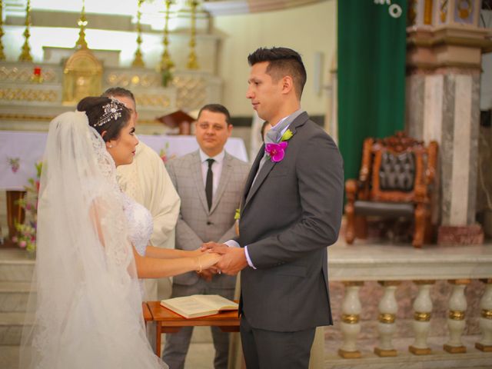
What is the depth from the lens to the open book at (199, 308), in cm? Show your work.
Edges: (160, 303), (238, 309)
Real size parallel to the image plane ~ 38.2 cm
Size in the image = sqrt((238 - 160)**2 + (309 - 303)**2) = 78 px
Focal length ~ 610 px
Distance from the camera = focal length * real size / size in the image = 610 * 38.2 / 78 = 298.7 cm
